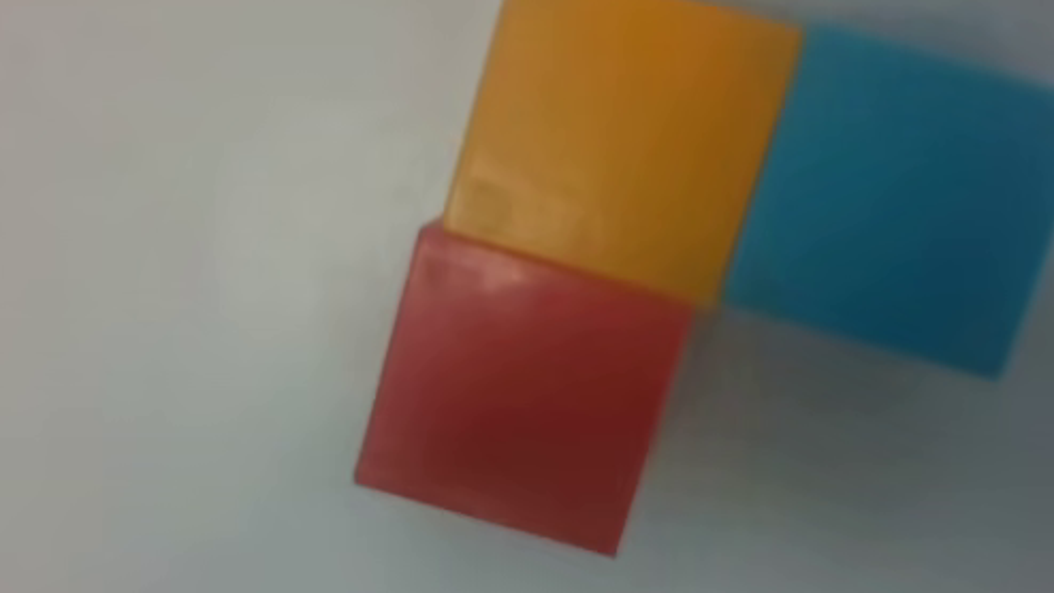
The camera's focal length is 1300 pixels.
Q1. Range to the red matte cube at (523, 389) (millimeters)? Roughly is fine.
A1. 187 mm, roughly.

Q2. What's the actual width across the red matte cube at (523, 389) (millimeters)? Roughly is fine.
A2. About 40 mm across.

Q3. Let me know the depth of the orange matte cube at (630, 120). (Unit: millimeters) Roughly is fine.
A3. The camera is 177 mm from the orange matte cube at (630, 120).

